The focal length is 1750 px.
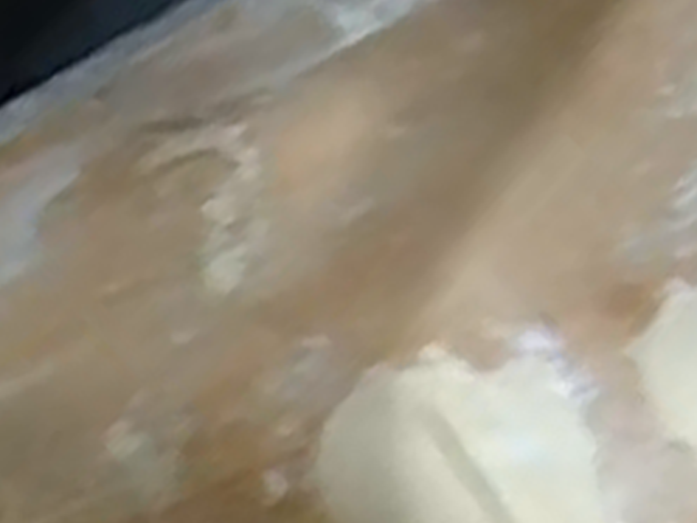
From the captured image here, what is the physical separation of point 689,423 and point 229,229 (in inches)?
7.34

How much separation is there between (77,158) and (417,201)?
0.135 meters

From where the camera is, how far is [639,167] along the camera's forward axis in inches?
25.61

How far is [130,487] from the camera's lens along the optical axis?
57.9 cm

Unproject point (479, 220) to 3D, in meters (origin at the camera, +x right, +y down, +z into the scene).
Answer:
(0.047, -0.015, 0.633)

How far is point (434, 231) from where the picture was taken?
631 mm

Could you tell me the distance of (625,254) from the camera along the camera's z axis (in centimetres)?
62.5

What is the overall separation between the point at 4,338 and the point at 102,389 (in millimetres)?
42

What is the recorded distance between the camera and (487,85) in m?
0.672

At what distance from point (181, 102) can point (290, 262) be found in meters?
0.101

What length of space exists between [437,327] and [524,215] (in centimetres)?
5.5

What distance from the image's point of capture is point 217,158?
2.201ft

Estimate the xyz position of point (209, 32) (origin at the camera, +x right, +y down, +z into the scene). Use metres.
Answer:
(-0.057, -0.094, 0.724)

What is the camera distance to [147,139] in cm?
67.9

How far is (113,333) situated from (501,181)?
0.494 feet

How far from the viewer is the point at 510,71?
0.676 meters

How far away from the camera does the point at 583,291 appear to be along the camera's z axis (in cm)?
61.6

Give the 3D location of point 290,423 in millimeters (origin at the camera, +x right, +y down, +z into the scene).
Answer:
(-19, 54, 594)
